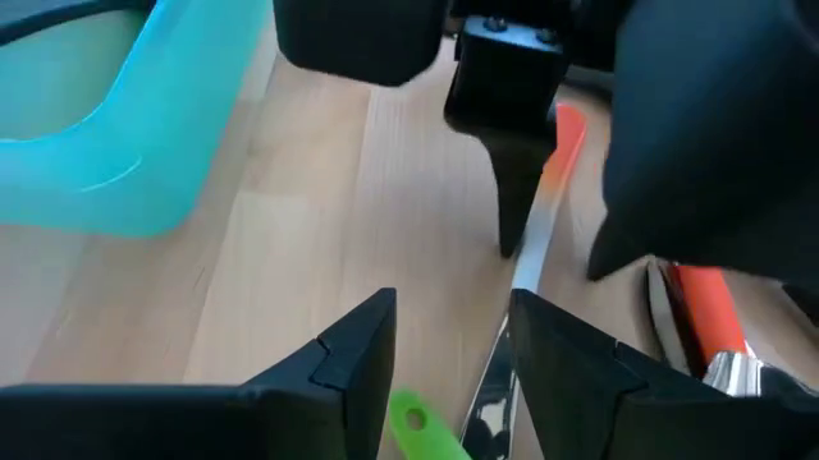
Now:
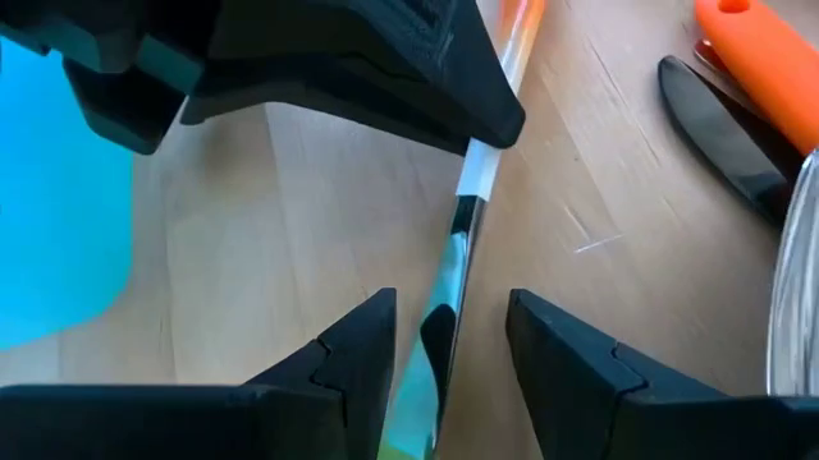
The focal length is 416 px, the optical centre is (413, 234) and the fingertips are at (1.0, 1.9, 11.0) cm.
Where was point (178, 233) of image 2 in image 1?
[247, 202]
